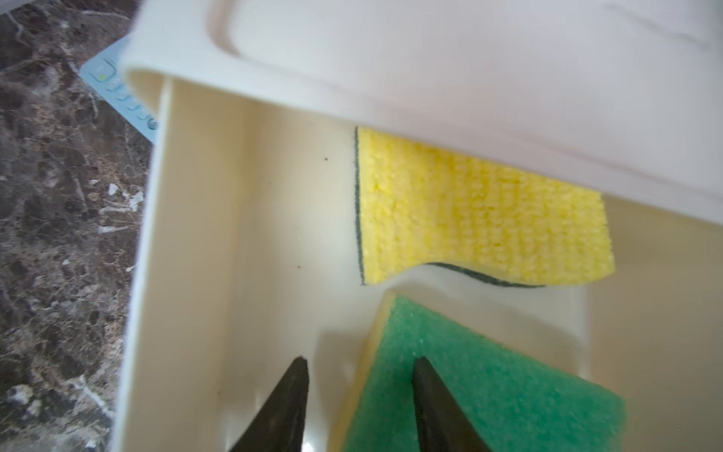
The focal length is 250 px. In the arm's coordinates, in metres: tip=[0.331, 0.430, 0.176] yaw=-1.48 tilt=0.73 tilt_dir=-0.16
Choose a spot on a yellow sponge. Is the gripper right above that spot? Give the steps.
Yellow sponge: pixel (448, 208)
Going straight down, the gripper lands at: (360, 371)
Error right in the picture ≈ 0.031 m
Error up in the picture ≈ 0.057 m
Picture right, in the arm's axes = (cos(yaw), sin(yaw)) = (cos(-1.48), sin(-1.48)) = (0.091, -0.996)
Picture up, in the arm's axes = (-sin(yaw), cos(yaw)) = (0.996, 0.091)
Move = error right * picture right + error up * picture up = 0.031 * (0.091, -0.996) + 0.057 * (0.996, 0.091) = (0.060, -0.026) m
Target = tip + move = (0.331, 0.430) + (0.060, -0.026) = (0.391, 0.404) m
Distance to move = sqrt(0.060^2 + (-0.026)^2) = 0.065 m
Lined up (within 0.02 m)? 0.065 >= 0.02, so no
